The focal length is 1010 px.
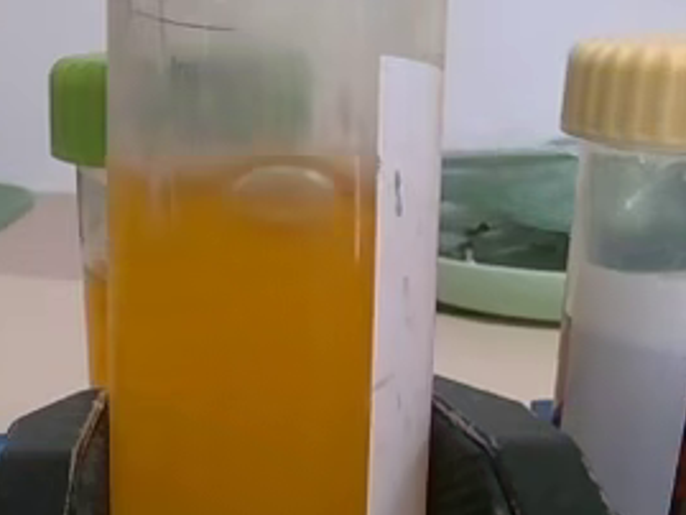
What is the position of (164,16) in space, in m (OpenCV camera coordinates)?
(-0.013, -0.018, 0.076)

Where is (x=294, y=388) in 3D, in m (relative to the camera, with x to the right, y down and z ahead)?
(-0.004, 0.010, 0.076)

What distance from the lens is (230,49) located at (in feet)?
0.245

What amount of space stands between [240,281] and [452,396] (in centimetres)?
2.4

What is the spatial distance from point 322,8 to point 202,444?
1.32 inches

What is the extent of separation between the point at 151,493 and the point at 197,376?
1.1 centimetres

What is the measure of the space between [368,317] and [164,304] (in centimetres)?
1.6

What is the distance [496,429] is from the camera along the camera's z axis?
0.269ft

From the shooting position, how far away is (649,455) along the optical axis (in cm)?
15.3

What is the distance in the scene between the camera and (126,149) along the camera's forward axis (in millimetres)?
81

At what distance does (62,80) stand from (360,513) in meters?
0.072

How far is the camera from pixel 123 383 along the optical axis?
0.269 ft

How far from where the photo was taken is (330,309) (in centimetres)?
7.6

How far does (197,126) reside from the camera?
77mm

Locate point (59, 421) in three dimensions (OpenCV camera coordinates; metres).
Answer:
(-0.024, 0.014, 0.084)

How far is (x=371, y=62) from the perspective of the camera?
7.6 centimetres

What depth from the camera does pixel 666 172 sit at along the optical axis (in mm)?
142

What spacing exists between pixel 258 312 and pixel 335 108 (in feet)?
0.052
